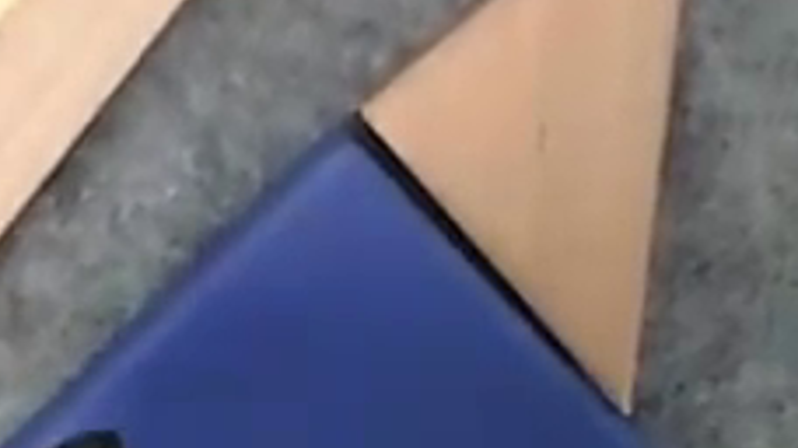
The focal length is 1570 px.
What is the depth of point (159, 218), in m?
0.135
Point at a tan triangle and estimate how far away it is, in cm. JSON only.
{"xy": [526, 120], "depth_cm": 12.8}
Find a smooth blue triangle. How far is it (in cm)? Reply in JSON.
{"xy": [341, 376], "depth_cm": 13.0}
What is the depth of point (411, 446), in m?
0.132
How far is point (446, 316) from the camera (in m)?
0.130
